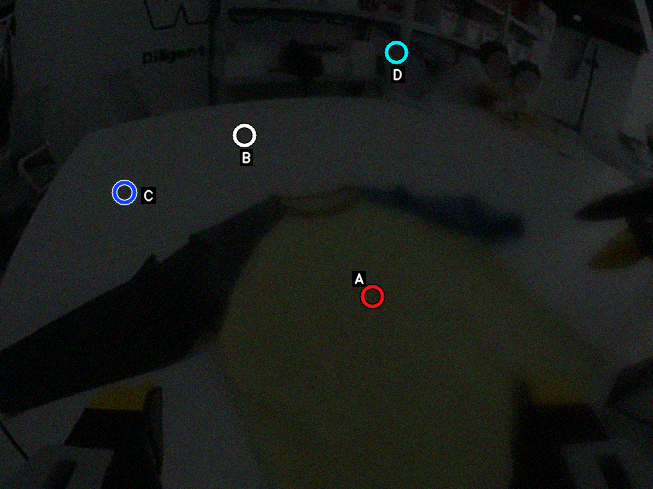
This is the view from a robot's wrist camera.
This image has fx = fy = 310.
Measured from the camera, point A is 306 millimetres away.
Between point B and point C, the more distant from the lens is point B.
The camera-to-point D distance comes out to 2069 millimetres.
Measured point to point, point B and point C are 325 millimetres apart.
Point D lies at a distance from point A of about 2420 millimetres.
